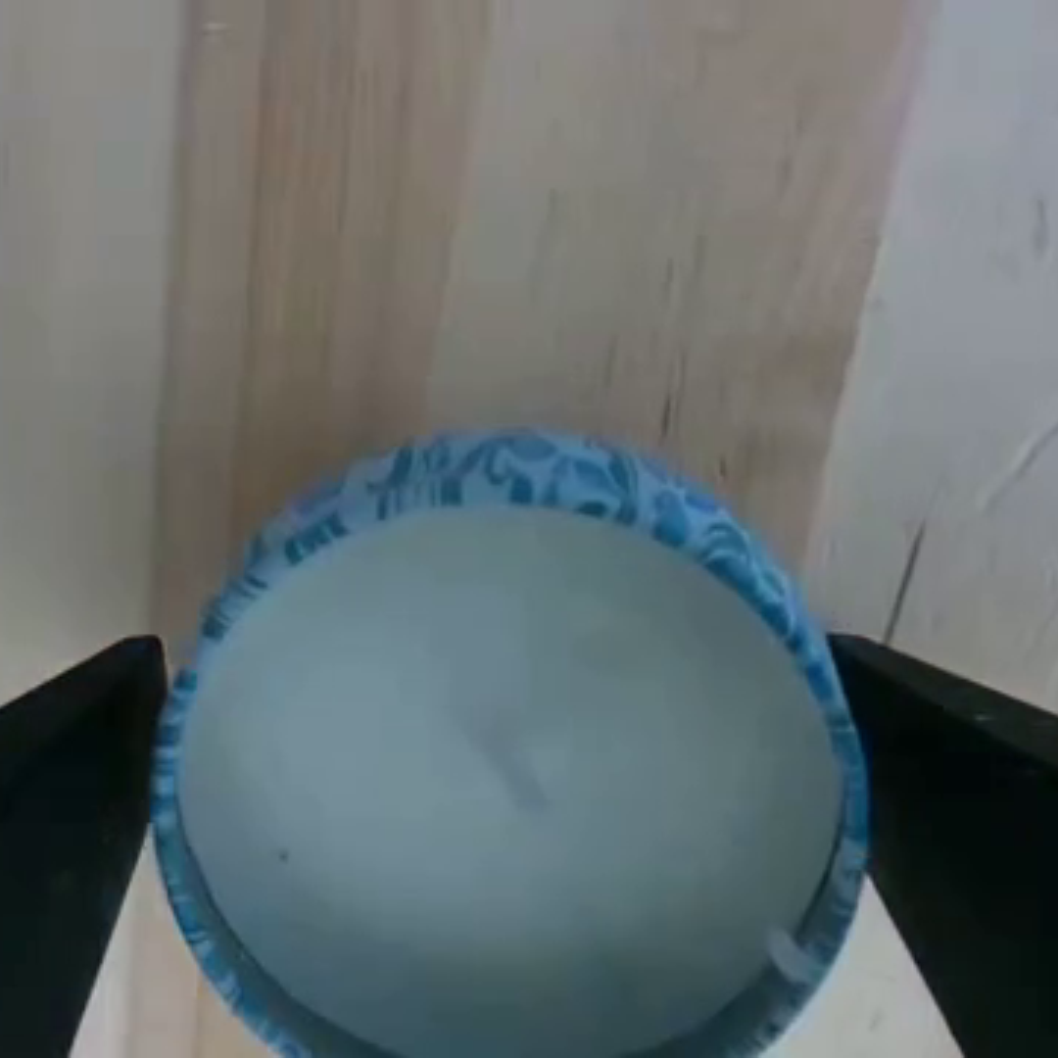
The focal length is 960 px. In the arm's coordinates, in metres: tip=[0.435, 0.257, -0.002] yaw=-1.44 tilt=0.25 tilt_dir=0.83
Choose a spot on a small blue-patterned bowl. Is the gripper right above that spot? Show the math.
Small blue-patterned bowl: at (501, 739)
Going straight down, the gripper lands at: (514, 686)
Error right in the image: about -0.001 m
Error up in the image: about 0.001 m
Image right, in the arm's axes = (cos(yaw), sin(yaw)) = (cos(-1.44), sin(-1.44)) = (0.130, -0.991)
Image up, in the arm's axes = (-sin(yaw), cos(yaw)) = (0.991, 0.130)
Move = error right * image right + error up * image up = -0.001 * (0.130, -0.991) + 0.001 * (0.991, 0.130) = (0.001, 0.001) m
New position = tip + move = (0.435, 0.257) + (0.001, 0.001) = (0.436, 0.258) m
Length of the move = sqrt(0.001^2 + 0.001^2) = 0.001 m
Lined up (within 0.02 m)? 0.001 < 0.02, so yes
